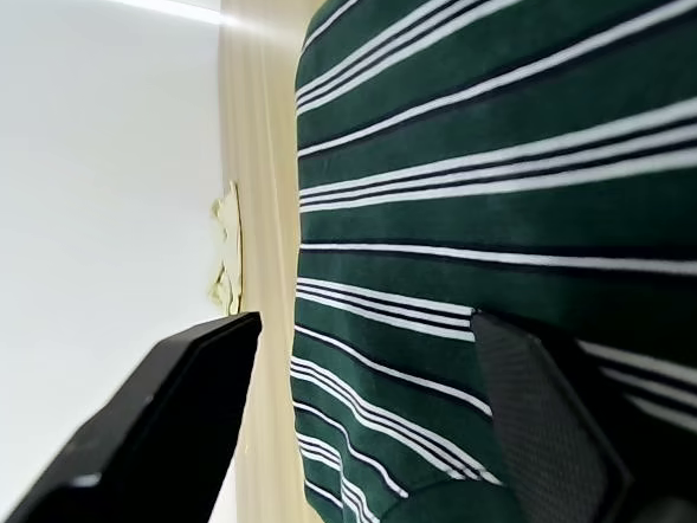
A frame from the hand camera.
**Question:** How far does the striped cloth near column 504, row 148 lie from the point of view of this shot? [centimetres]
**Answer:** 10.4 centimetres

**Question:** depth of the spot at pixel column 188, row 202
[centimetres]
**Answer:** 64.0 centimetres

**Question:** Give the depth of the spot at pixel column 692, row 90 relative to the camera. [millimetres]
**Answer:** 69 millimetres

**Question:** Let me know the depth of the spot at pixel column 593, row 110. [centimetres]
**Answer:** 8.6 centimetres

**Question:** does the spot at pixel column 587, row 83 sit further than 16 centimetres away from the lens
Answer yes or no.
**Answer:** no

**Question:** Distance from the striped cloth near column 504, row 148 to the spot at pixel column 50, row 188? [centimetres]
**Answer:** 66.7 centimetres

